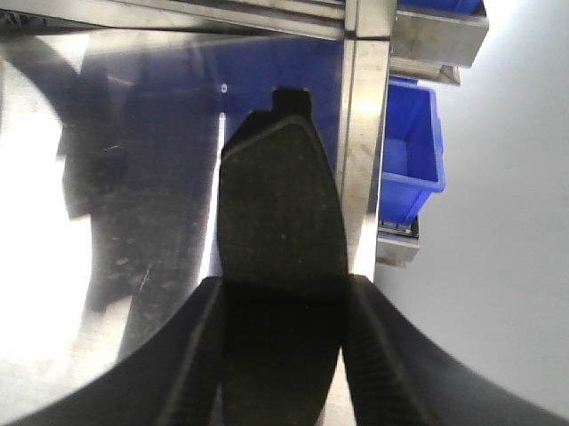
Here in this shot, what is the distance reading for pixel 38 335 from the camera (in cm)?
34.5

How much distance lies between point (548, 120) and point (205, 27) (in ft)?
5.189

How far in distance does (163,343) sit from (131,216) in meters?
0.354

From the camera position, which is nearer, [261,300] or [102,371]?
[261,300]

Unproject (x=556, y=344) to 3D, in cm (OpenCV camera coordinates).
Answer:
(72.6, 39.2, 118.5)

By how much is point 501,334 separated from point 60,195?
1161 millimetres

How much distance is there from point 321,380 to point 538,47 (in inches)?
92.00

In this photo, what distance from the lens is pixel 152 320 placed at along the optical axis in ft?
1.137

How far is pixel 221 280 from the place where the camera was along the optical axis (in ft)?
0.388

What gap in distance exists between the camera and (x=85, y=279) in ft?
1.232

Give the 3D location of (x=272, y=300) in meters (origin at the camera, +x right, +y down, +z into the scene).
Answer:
(-0.003, 0.028, 0.120)

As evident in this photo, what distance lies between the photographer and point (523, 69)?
75.65 inches

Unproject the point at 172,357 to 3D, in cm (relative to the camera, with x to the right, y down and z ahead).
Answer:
(-2.0, 2.8, 7.9)

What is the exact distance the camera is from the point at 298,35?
62.0 cm

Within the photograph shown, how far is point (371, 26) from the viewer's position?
583mm

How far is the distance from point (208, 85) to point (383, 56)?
227 mm

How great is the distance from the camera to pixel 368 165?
447mm

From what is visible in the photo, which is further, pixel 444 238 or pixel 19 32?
pixel 444 238

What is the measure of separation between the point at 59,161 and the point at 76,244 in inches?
4.77

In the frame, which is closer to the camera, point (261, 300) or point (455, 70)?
point (261, 300)

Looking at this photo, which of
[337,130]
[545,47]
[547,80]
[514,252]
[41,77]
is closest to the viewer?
[337,130]

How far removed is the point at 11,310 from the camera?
36.0 cm

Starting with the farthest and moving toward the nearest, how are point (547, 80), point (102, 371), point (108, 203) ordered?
point (547, 80)
point (108, 203)
point (102, 371)
